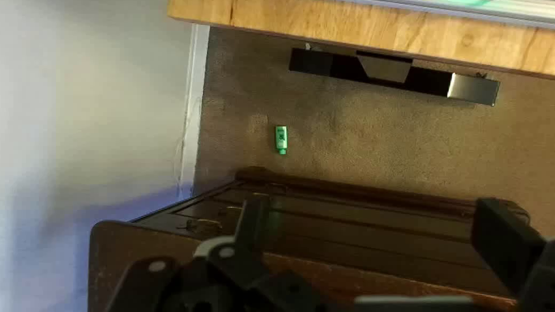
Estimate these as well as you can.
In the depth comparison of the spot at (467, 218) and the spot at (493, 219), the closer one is the spot at (493, 219).
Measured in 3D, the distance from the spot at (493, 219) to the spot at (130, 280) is 12.3 cm.
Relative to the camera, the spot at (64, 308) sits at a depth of 96.4 cm.
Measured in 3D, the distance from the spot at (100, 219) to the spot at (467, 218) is 95.2 cm.
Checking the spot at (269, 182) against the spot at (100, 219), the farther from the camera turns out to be the spot at (269, 182).
